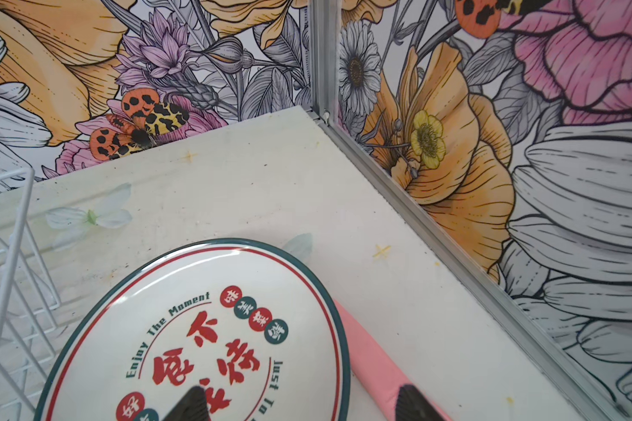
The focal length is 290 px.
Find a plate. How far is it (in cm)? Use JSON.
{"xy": [222, 317], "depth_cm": 22.8}
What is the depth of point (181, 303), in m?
0.239
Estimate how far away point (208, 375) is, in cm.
20.2
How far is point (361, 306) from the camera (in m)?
0.260
